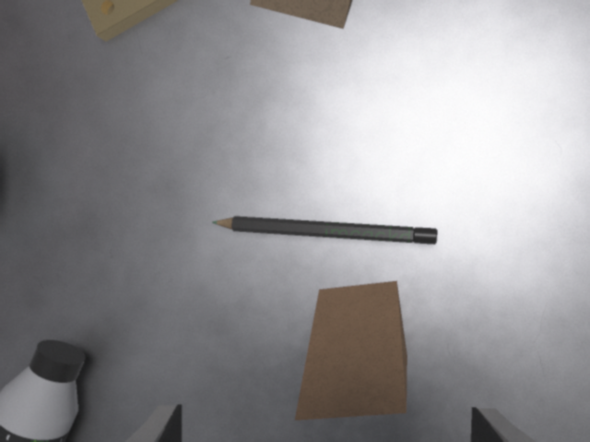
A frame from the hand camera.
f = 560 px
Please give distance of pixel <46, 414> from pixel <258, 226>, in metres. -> 0.170m.
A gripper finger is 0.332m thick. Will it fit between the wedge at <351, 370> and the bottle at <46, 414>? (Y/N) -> N.
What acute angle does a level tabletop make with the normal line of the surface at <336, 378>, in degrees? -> 23°.
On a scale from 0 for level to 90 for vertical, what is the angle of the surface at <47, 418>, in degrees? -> 51°.
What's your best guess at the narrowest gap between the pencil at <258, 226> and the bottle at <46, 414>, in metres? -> 0.119m.
